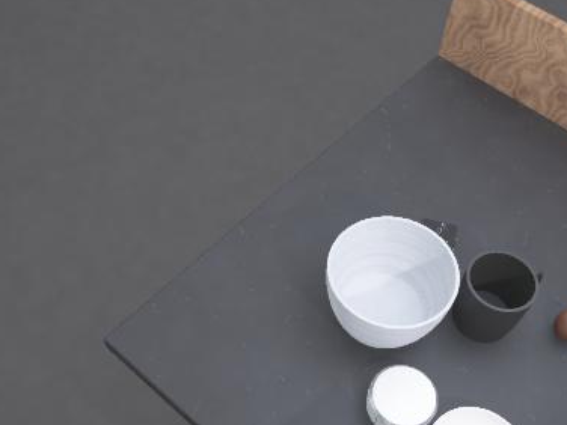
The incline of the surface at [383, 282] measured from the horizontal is 1°.
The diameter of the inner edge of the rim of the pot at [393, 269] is 157 mm.
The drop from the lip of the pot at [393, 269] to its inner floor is 99 mm.
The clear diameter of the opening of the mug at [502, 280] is 82 mm.
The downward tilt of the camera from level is 53°.
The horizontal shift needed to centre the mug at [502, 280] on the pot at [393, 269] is 138 mm.
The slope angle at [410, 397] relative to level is 0°.
